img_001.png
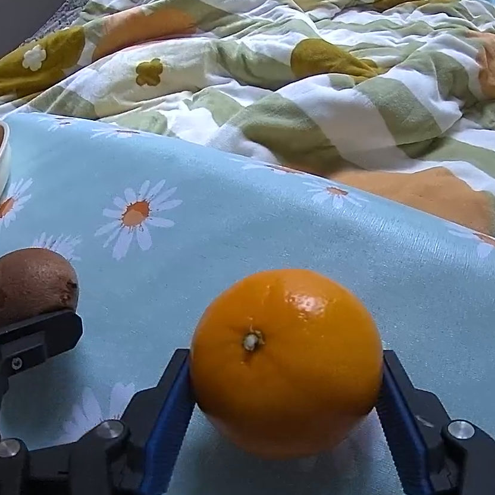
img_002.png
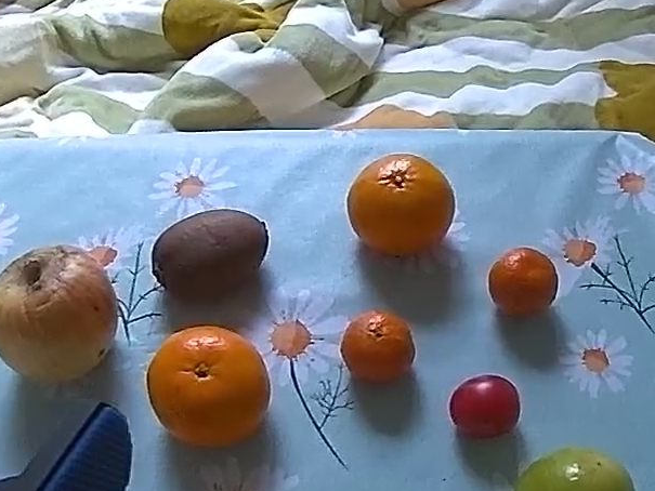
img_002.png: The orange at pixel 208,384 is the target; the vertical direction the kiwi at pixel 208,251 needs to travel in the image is down.
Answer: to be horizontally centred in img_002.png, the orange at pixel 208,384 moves right.
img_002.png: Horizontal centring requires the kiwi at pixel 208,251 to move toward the right.
